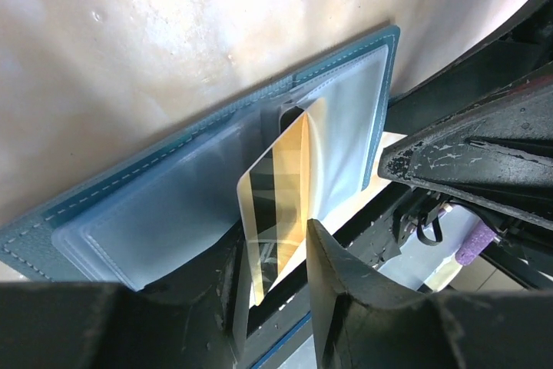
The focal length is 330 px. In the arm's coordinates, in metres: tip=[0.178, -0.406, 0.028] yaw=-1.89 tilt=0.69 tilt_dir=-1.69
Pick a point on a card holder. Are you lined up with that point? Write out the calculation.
Card holder: at (19, 242)
Where the gripper would land if it went straight down: (277, 227)
Error right in the image ≈ -0.081 m
Error up in the image ≈ 0.043 m (measured parallel to the ground, though from here the point appears below the landing spot)
Image right, in the arm's axes = (cos(yaw), sin(yaw)) = (cos(-1.89), sin(-1.89)) = (-0.314, -0.949)
Image up, in the arm's axes = (-sin(yaw), cos(yaw)) = (0.949, -0.314)
Move = error right × image right + error up × image up = -0.081 × (-0.314, -0.949) + 0.043 × (0.949, -0.314) = (0.066, 0.063) m
Target = tip + move = (0.178, -0.406) + (0.066, 0.063) = (0.244, -0.343) m
Distance to move = √(0.066² + 0.063²) = 0.091 m
Lined up (within 0.02 m)? 0.091 ≥ 0.02, so no
